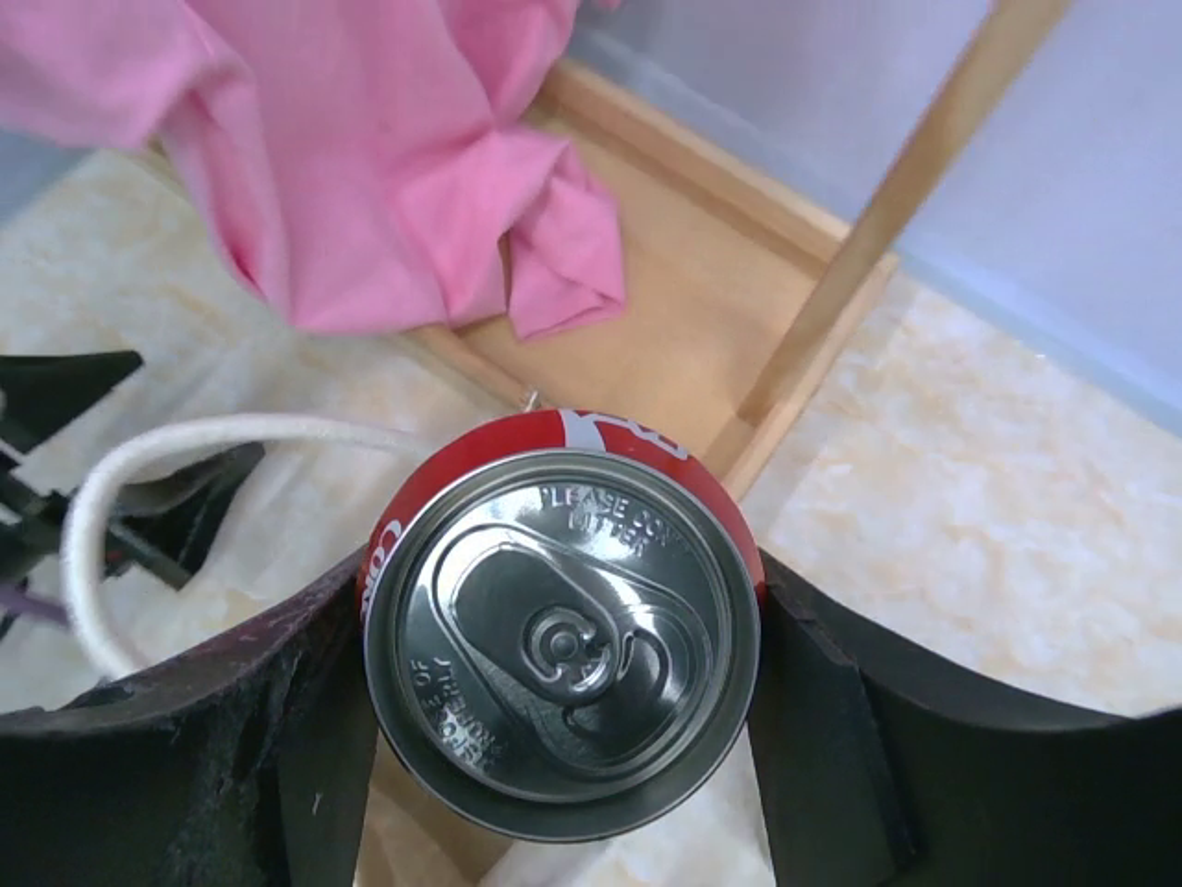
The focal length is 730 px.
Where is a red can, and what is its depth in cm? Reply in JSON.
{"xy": [560, 583], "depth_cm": 10.4}
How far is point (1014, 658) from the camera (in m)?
0.449
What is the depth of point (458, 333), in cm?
49.3
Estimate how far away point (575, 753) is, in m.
0.102
